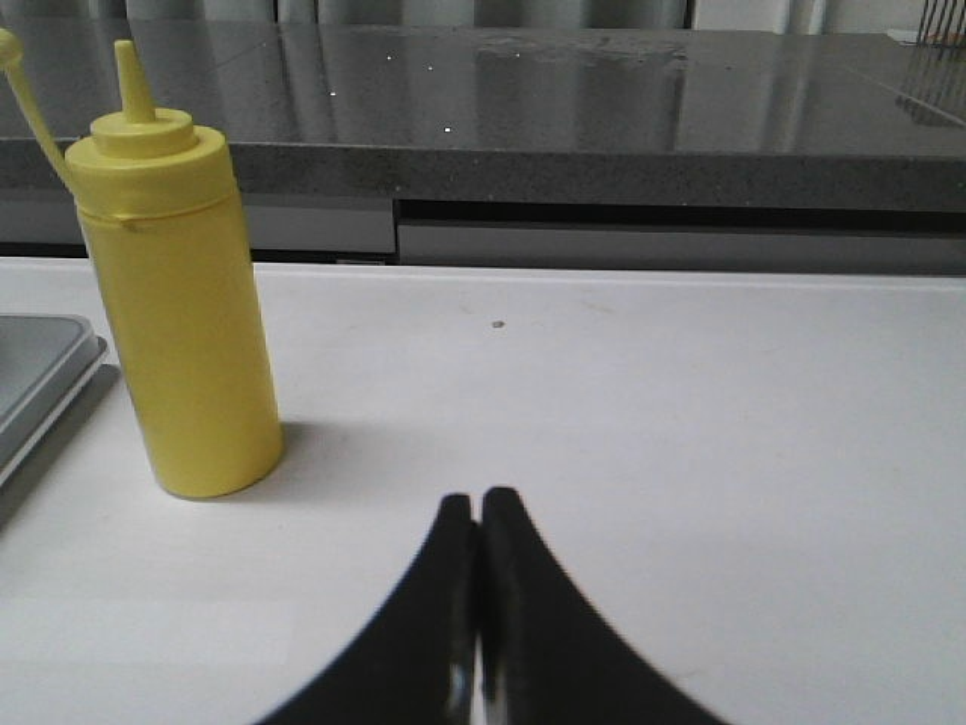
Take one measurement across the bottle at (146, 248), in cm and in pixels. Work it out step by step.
Physical size ≈ 6.1 cm
Edges: (94, 269), (243, 212)
Apparent size = √((243 − 94)² + (269 − 212)²) = 160 px
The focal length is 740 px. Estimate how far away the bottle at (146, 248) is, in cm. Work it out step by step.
Depth = focal length × physical size ÷ apparent size = 740 × 6.1 ÷ 160 = 28.2 cm
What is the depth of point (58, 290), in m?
0.549
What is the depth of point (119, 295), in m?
0.296
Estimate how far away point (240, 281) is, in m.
0.318
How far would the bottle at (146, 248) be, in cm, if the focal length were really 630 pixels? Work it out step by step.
Depth = focal length × physical size ÷ apparent size = 630 × 6.1 ÷ 160 = 24.0 cm
